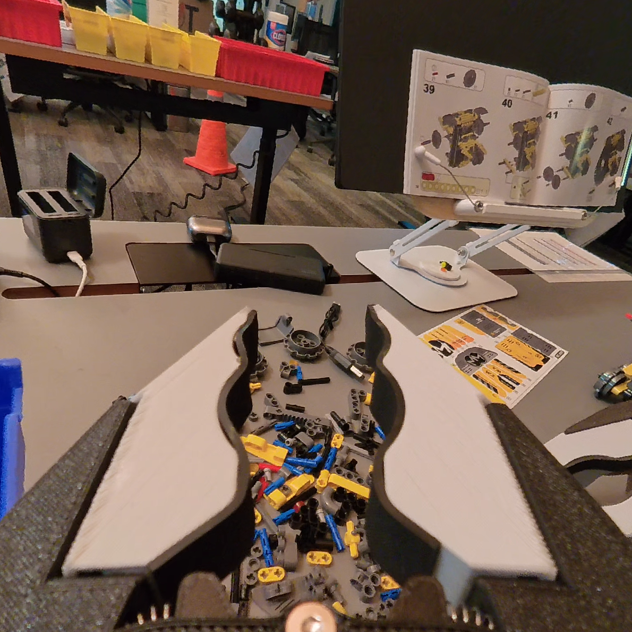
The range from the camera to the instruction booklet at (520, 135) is 48.7 centimetres.
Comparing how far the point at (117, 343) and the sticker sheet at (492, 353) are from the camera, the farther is the sticker sheet at (492, 353).
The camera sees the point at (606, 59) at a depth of 53.6 centimetres.
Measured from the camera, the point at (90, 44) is 138.9 centimetres away.
